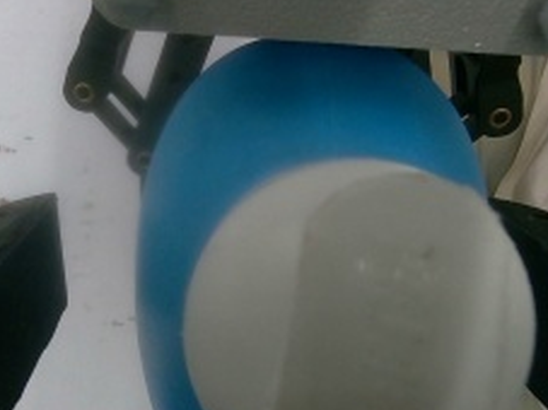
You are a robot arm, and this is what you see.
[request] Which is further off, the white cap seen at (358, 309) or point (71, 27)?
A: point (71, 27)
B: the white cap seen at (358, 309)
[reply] A
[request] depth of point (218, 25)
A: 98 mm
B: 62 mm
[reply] B
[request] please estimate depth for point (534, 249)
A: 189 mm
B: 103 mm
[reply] B
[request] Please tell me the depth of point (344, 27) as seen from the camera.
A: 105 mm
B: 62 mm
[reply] B
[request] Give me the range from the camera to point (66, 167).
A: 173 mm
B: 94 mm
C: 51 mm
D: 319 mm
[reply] D
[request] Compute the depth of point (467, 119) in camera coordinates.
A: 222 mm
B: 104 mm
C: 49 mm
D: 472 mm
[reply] B
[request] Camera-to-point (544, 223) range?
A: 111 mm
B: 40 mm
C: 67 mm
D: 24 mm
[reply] A
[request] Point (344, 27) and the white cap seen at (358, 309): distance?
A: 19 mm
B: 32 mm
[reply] B
